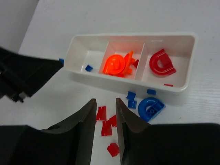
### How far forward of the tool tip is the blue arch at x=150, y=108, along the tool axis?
It's 42 mm.

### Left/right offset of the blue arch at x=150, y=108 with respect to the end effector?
For the blue arch at x=150, y=108: 78 mm to the right.

